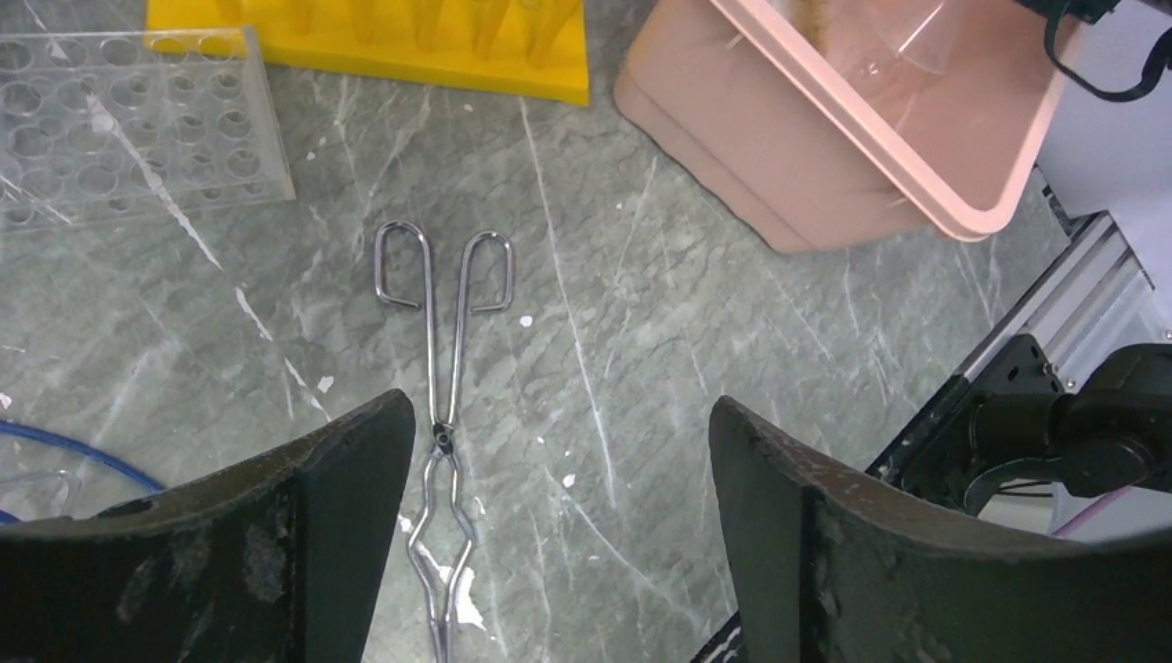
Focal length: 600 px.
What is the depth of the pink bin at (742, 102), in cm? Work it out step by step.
Real span ≈ 21.8 cm
Opposite edges: (640, 126), (1046, 126)
Span in the image = 1046 − 640 = 406 px
Depth = focal length × real span / span in the image = 600 × 21.8 / 406 = 32.2 cm
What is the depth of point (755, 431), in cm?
11.3
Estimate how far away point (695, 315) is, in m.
0.389
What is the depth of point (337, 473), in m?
0.103
